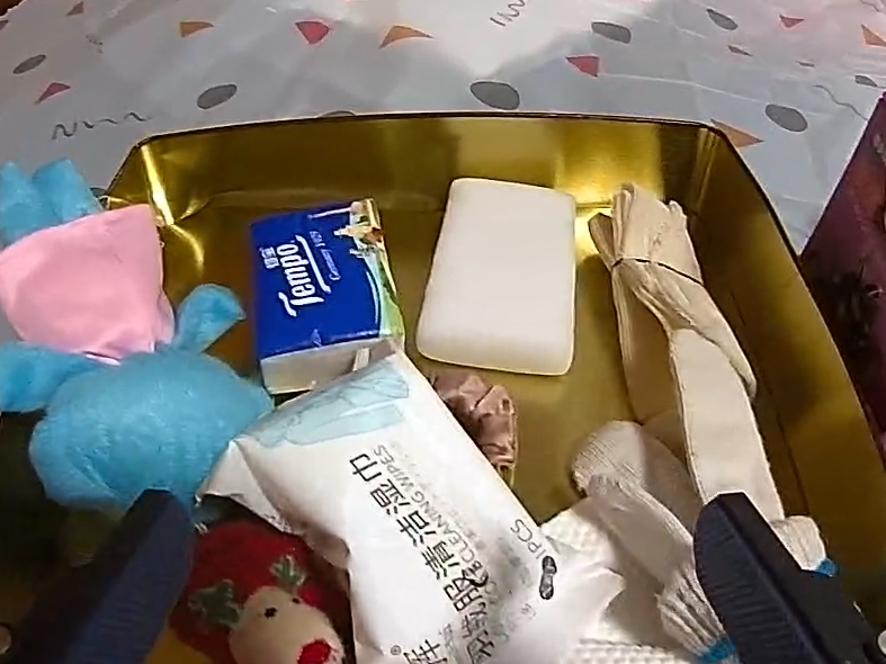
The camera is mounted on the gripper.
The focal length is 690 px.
- Which of the reindeer sock near (289,653) or the Tempo tissue pack sits with a smaller gap to the image's upper border?
= the Tempo tissue pack
- If the blue plush toy slid into the reindeer sock near (289,653), which way would the reindeer sock near (289,653) get knocked from the camera's view, right or left?
= right
- Working right-to-left across the frame, which of the Tempo tissue pack and the blue plush toy gets handled last, the blue plush toy or the Tempo tissue pack?
= the blue plush toy
- With x counting up from the image's left edge, would assigning the white sponge block near (502,276)'s x to the reindeer sock near (289,653) by mistake give an x that is too large or too small?
= too large
- Would the centre of the photo get closer to the gold tray near (773,236) if the gold tray near (773,236) were nudged slightly rightward?
= no
- If I tell you to grab whichever is farther right in the image, which do you take, the white sponge block near (502,276) or the Tempo tissue pack?
= the white sponge block
